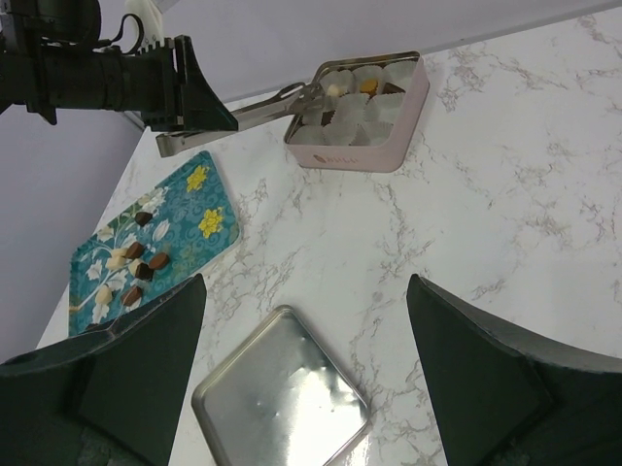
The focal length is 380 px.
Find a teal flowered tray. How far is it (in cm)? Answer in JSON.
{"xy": [192, 225], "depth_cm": 67.6}
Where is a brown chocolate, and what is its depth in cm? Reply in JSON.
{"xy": [160, 259], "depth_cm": 65.0}
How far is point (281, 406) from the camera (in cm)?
44.8
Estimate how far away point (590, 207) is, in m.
0.399
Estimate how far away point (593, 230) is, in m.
0.388
